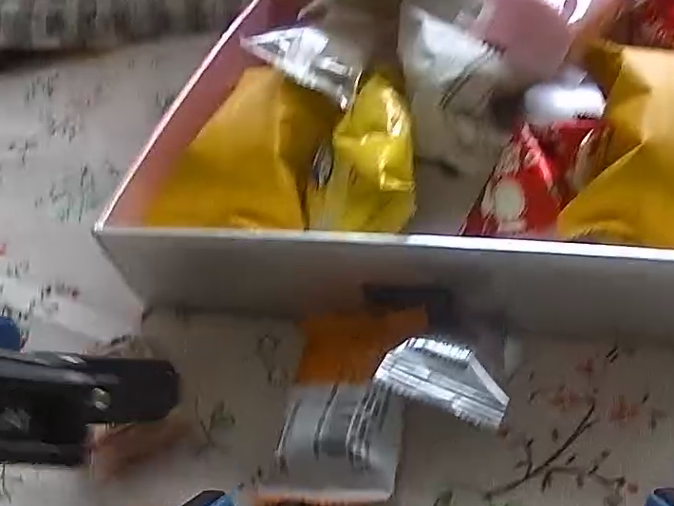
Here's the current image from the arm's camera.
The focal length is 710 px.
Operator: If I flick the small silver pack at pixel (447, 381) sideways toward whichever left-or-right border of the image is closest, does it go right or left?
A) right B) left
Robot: A
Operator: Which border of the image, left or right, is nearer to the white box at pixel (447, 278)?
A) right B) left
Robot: A
